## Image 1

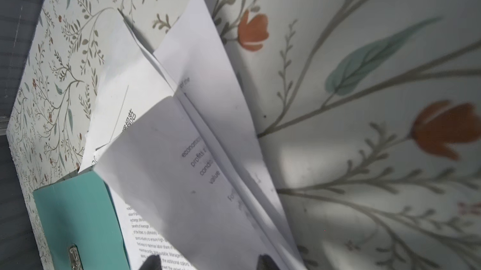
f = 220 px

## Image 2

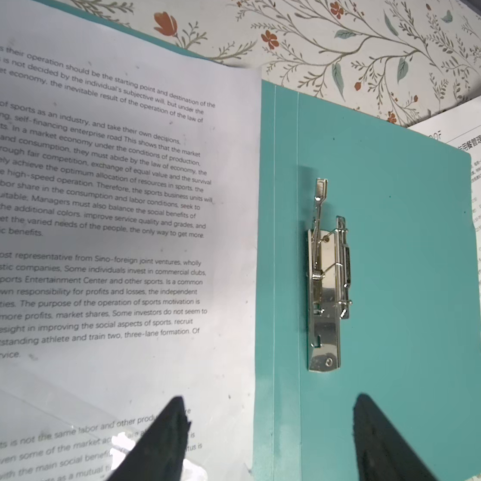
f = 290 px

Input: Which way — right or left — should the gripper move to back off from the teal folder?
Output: left
